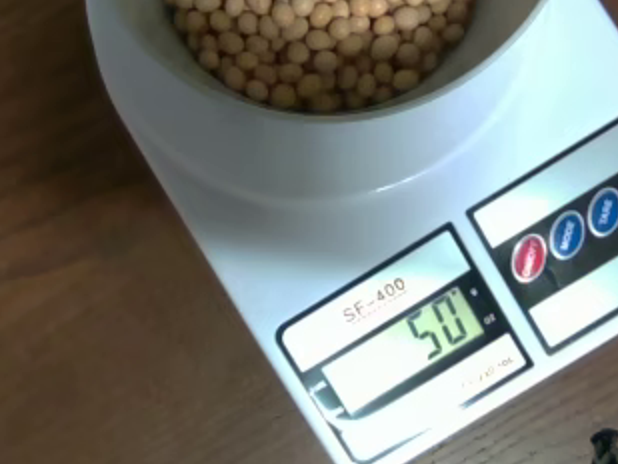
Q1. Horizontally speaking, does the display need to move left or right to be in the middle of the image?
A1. left

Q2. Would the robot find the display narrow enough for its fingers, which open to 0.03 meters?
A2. yes

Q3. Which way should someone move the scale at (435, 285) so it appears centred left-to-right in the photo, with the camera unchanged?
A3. left

